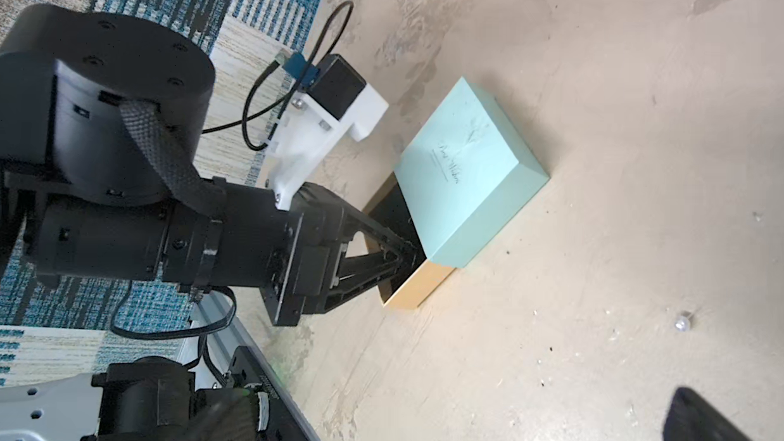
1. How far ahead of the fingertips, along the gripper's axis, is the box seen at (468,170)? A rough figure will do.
Roughly 21 cm ahead of the tips.
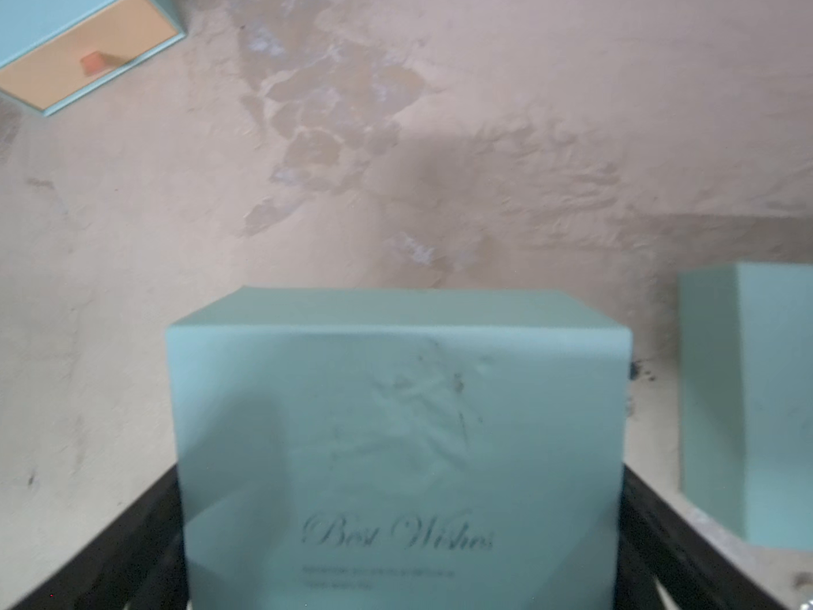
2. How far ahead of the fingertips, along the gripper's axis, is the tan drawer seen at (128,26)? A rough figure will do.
Roughly 17 cm ahead of the tips.
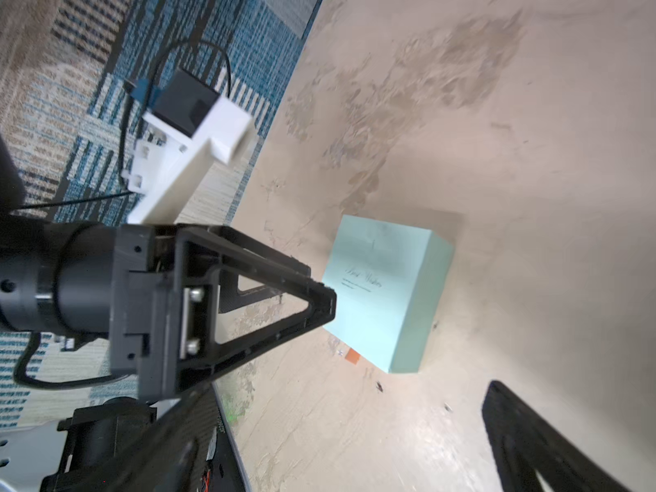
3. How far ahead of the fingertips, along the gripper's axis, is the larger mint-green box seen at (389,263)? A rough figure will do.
Roughly 11 cm ahead of the tips.
